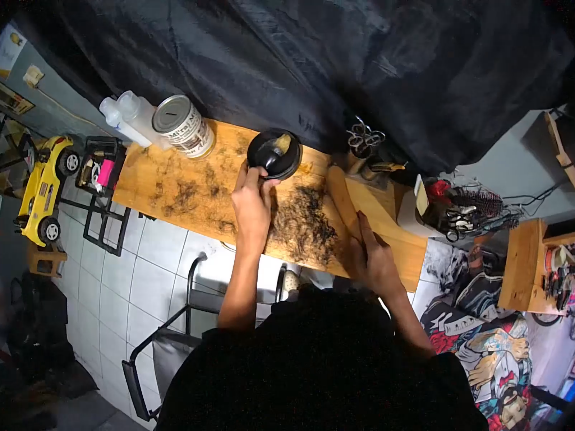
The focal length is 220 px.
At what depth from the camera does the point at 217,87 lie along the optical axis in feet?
1.06

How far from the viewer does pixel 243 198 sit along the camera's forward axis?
344mm

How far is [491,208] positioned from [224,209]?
804 millimetres

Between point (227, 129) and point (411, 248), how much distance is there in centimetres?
48.3

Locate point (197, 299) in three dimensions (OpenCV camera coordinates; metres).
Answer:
(-0.581, 0.537, 1.262)

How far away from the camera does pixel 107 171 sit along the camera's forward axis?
2.515ft

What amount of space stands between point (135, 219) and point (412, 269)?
67.60 inches

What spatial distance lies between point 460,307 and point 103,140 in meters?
2.17

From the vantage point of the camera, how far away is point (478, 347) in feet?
1.97

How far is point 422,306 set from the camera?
1188 mm

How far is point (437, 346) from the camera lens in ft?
2.90

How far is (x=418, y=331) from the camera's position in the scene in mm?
301

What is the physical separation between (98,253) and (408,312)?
82.49 inches

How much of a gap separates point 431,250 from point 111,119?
5.528 ft

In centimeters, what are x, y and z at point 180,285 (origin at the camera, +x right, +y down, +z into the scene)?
(-71.7, 46.6, 130.6)

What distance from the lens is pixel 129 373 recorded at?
1.613 ft

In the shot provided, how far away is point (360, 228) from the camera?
379 millimetres

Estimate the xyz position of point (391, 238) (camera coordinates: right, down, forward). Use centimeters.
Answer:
(21.7, 4.7, 42.4)
